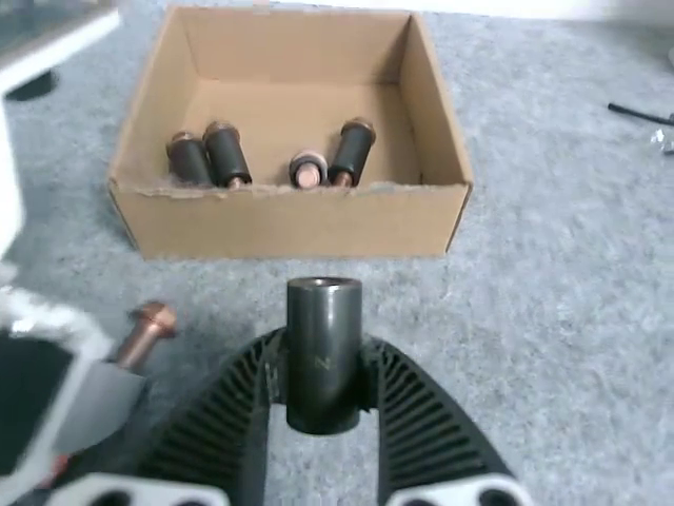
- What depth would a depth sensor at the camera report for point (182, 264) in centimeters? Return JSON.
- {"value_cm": 23.0}
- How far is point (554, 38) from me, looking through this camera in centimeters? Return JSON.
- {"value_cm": 41.5}
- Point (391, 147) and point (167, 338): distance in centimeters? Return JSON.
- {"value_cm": 17.3}
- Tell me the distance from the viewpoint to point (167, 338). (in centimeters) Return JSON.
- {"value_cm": 20.6}
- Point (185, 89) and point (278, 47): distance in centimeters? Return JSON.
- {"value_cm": 6.9}
